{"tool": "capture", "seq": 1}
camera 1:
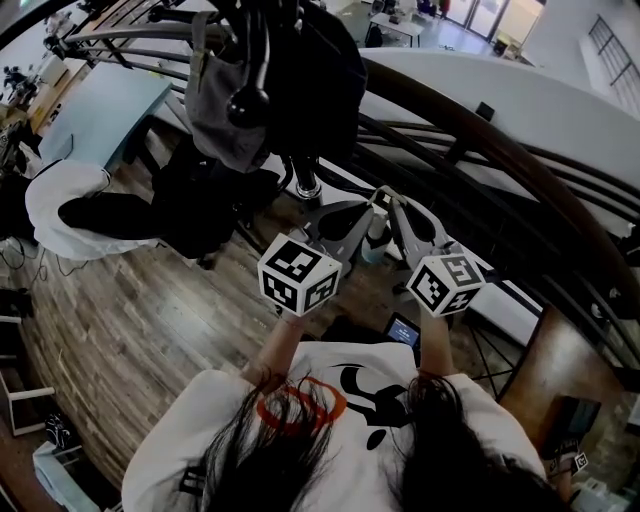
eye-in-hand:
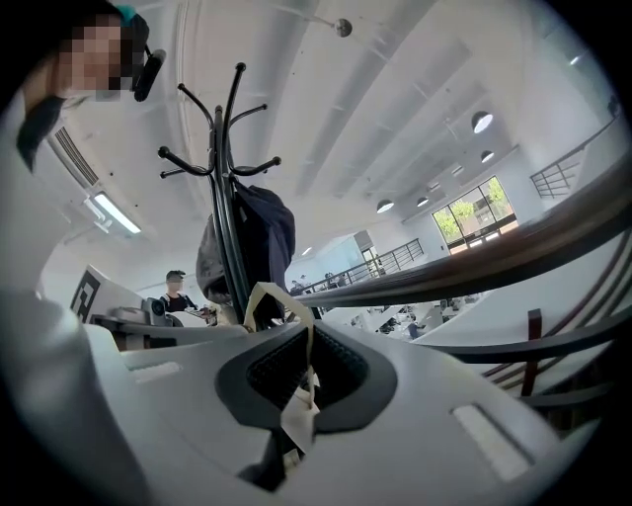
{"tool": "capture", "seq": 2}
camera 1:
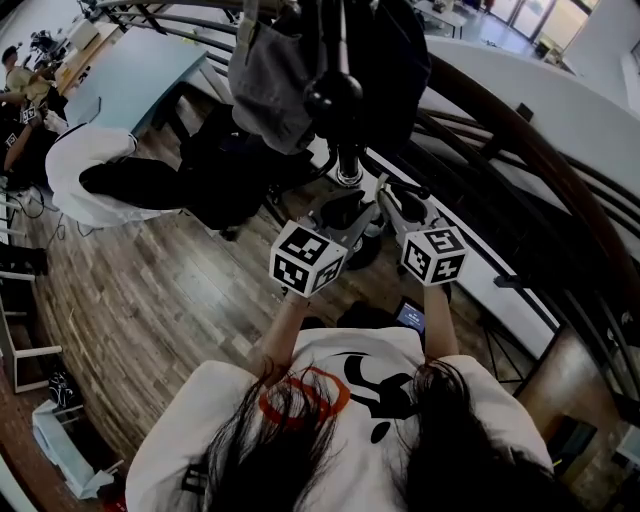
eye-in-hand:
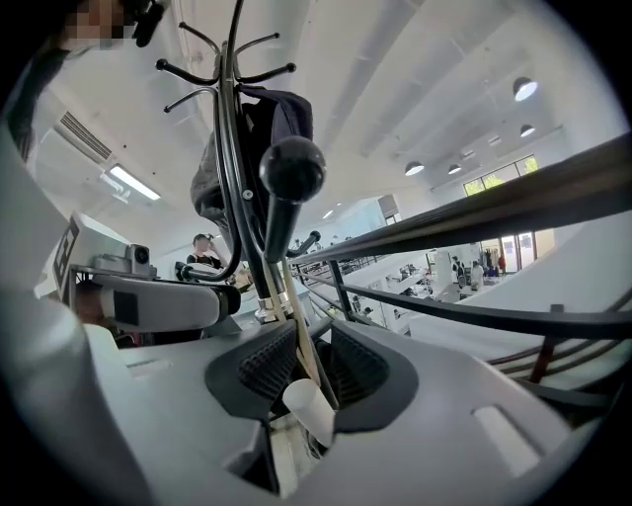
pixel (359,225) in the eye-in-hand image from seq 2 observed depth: 5.29 m
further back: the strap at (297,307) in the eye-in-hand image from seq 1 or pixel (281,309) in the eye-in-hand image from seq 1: Pixel (281,309) in the eye-in-hand image from seq 1
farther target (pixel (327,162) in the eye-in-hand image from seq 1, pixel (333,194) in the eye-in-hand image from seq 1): Pixel (333,194) in the eye-in-hand image from seq 1
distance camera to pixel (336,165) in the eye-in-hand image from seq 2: 3.91 m
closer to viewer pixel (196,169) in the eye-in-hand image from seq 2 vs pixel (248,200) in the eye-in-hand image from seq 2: Pixel (248,200) in the eye-in-hand image from seq 2
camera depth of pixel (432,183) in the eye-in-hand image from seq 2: 4.77 m
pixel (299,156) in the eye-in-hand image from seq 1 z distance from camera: 2.89 m
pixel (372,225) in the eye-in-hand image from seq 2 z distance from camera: 5.28 m
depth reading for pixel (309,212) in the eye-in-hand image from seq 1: 4.41 m
